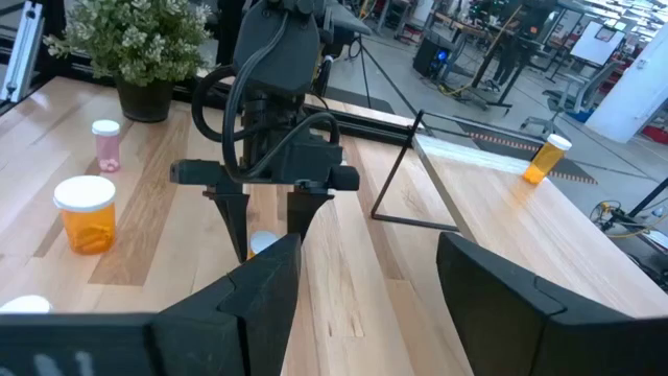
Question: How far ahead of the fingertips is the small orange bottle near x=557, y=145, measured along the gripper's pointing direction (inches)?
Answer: 12 inches

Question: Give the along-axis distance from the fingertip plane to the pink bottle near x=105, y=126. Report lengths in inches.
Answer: 12 inches

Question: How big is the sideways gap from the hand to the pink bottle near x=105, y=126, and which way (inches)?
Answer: Left: 11 inches

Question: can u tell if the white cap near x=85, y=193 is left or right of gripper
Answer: Left

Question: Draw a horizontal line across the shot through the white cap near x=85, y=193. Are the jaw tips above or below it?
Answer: Below

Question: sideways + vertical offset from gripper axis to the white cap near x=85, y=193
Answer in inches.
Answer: Left: 9 inches, down: 2 inches

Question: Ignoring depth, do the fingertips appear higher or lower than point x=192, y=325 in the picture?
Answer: Higher

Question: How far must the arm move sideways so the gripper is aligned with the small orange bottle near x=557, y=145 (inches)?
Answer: Right: 10 inches

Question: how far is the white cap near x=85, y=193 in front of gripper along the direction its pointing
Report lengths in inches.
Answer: 7 inches

